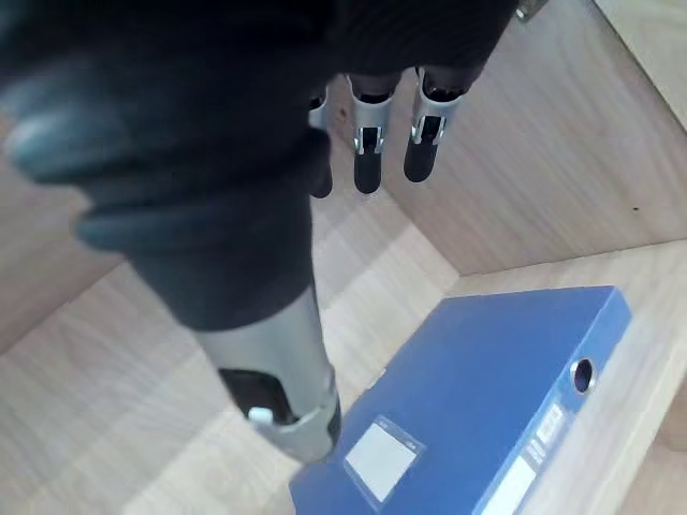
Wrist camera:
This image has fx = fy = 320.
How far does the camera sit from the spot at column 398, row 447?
0.287 metres
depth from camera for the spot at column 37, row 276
0.302 metres
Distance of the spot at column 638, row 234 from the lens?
0.299 metres
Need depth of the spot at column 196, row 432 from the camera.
0.416 metres
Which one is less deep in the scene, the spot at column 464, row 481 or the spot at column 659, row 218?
the spot at column 464, row 481
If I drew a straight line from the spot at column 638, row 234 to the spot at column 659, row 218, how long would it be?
0.024 metres
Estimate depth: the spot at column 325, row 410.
0.074 metres
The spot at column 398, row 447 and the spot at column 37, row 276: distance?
0.367 metres
